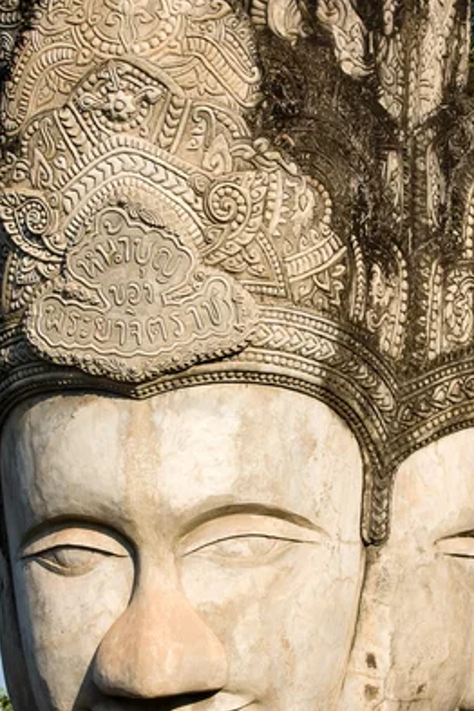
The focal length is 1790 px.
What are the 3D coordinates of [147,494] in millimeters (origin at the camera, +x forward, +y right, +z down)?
(3678, -185, 287)

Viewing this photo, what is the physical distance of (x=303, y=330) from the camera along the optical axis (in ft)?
12.4

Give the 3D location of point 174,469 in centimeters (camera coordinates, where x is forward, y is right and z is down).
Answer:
(369, -13, 24)

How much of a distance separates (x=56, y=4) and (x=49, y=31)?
61mm

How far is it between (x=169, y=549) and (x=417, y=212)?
3.18 ft

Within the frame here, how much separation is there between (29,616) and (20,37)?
1263mm

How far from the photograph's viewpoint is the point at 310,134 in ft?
12.7

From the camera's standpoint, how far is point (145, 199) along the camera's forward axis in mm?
3728

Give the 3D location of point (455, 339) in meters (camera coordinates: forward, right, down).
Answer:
(4.02, 0.49, -0.04)

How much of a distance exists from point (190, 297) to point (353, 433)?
20.3 inches

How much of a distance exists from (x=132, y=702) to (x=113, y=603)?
0.69 feet

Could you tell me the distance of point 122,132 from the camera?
12.4 ft

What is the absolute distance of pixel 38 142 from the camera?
3.85 meters

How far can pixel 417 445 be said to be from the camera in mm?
4011

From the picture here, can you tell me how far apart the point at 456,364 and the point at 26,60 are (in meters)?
1.16

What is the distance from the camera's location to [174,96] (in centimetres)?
378

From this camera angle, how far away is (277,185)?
12.4 ft

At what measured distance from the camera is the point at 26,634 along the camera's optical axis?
3855 millimetres
